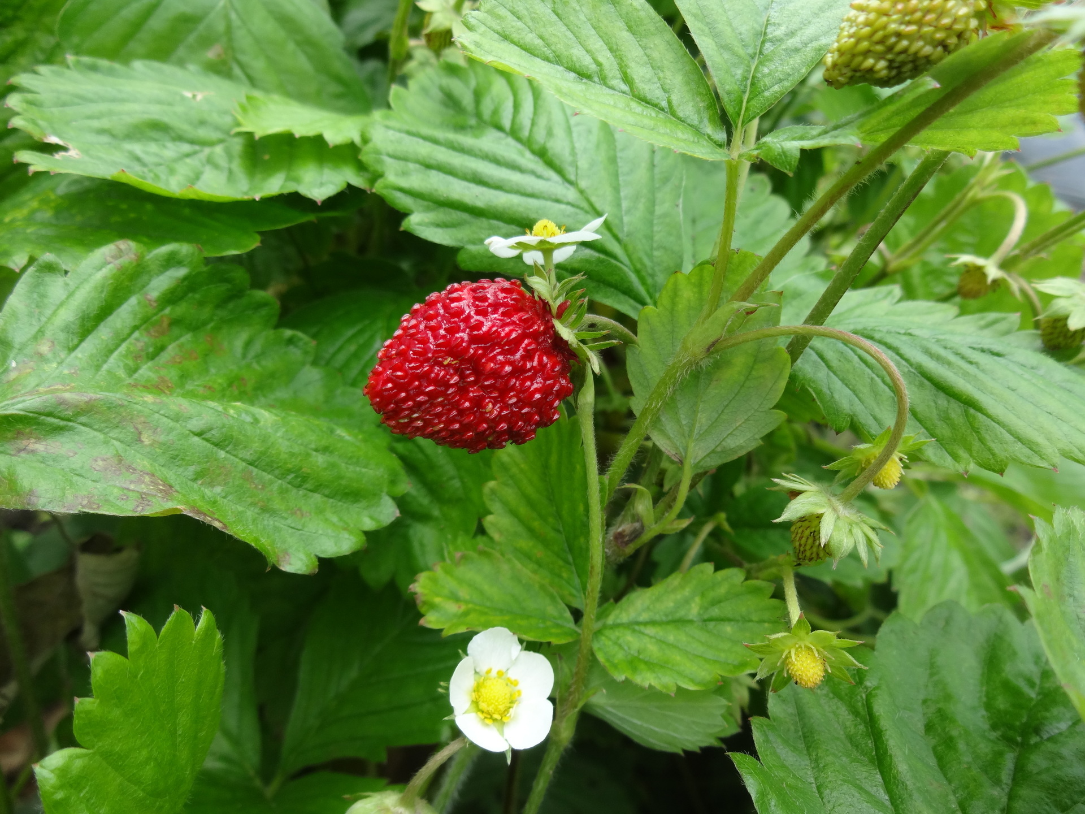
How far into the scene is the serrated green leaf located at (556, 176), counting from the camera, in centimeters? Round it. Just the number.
13
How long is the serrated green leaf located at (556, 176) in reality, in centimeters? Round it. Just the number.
6
